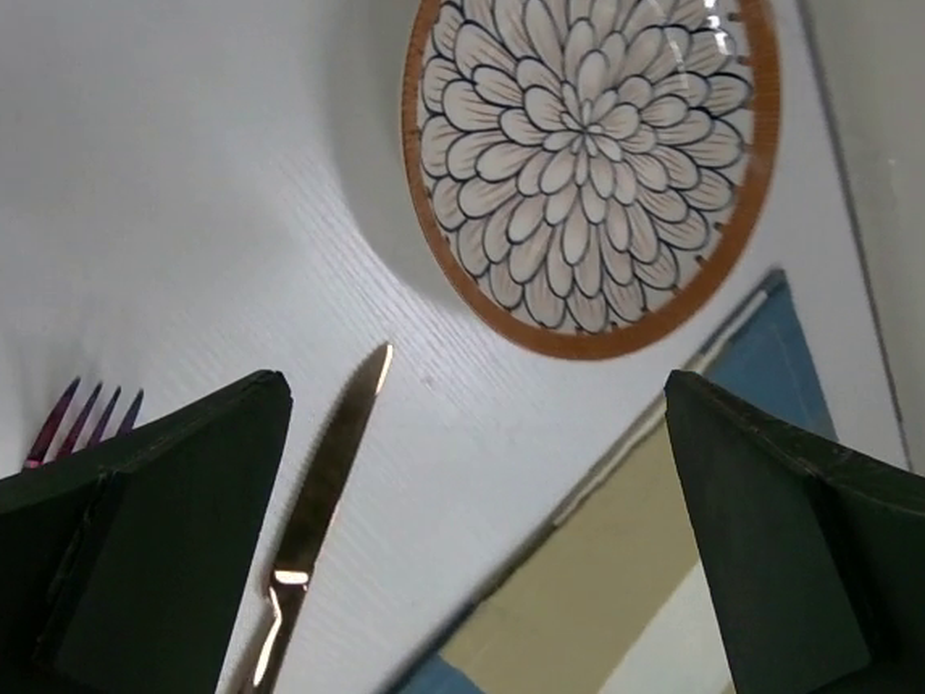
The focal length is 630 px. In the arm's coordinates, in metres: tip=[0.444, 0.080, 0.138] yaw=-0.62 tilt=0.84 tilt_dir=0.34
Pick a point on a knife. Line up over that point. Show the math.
Knife: pixel (313, 509)
Spot straight below the gripper: (318, 297)
Gap right in the picture ≈ -0.009 m
Gap up in the picture ≈ -0.092 m
Picture right, in the arm's axes = (cos(yaw), sin(yaw)) = (cos(-0.62), sin(-0.62)) = (0.814, -0.581)
Picture up, in the arm's axes = (-sin(yaw), cos(yaw)) = (0.581, 0.814)
Move = gap right × picture right + gap up × picture up = -0.009 × (0.814, -0.581) + (-0.092) × (0.581, 0.814) = (-0.061, -0.070) m
New position = tip + move = (0.444, 0.080) + (-0.061, -0.070) = (0.383, 0.010) m
Length of the move = √((-0.061)² + (-0.070)²) = 0.093 m
Lined up before moving (within 0.02 m)? 0.093 ≥ 0.02, so no
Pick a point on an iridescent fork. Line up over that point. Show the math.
Iridescent fork: pixel (37, 452)
Spot straight below the gripper: (318, 297)
Gap right in the picture ≈ -0.099 m
Gap up in the picture ≈ -0.042 m
Picture right, in the arm's axes = (cos(yaw), sin(yaw)) = (cos(-0.62), sin(-0.62)) = (0.814, -0.581)
Picture up, in the arm's axes = (-sin(yaw), cos(yaw)) = (0.581, 0.814)
Move = gap right × picture right + gap up × picture up = -0.099 × (0.814, -0.581) + (-0.042) × (0.581, 0.814) = (-0.105, 0.023) m
New position = tip + move = (0.444, 0.080) + (-0.105, 0.023) = (0.339, 0.103) m
Length of the move = √((-0.105)² + 0.023²) = 0.107 m
Lined up before moving (within 0.02 m)? 0.107 ≥ 0.02, so no
